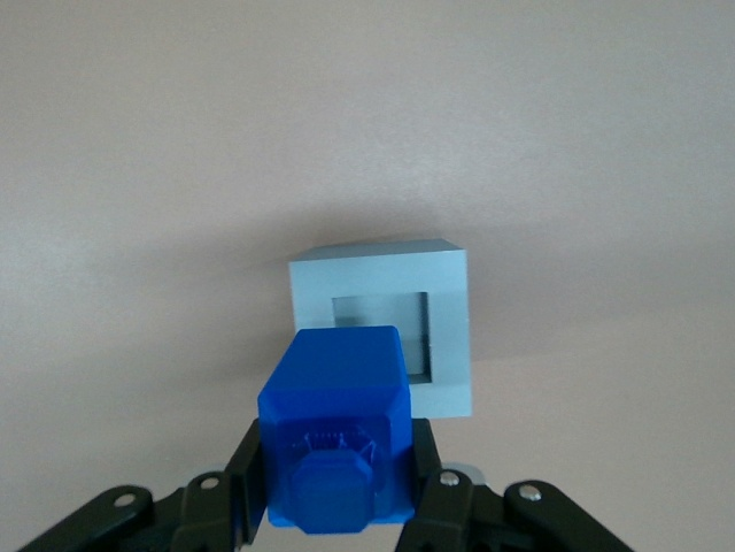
Question: How far is the spot at (496, 84) located from the spot at (509, 114)? Answer in meters.
Answer: 0.021 meters

Question: Distance between the spot at (136, 323) and the spot at (301, 100) please
Answer in meters.
Answer: 0.195 meters

Question: If you measured straight from the spot at (490, 528) to the spot at (589, 438) with a ruler, what would you get? Answer in meters.
Answer: 0.276 meters

